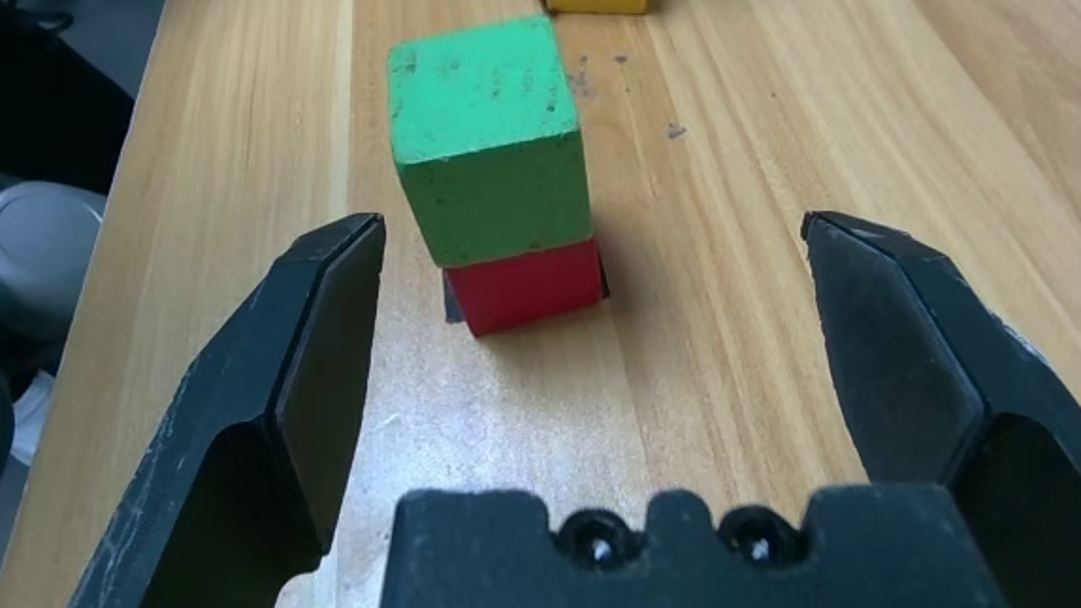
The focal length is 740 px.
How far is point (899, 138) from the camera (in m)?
0.241
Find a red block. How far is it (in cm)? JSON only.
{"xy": [516, 290], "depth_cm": 20.3}
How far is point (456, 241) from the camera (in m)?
0.178
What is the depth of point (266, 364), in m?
0.084
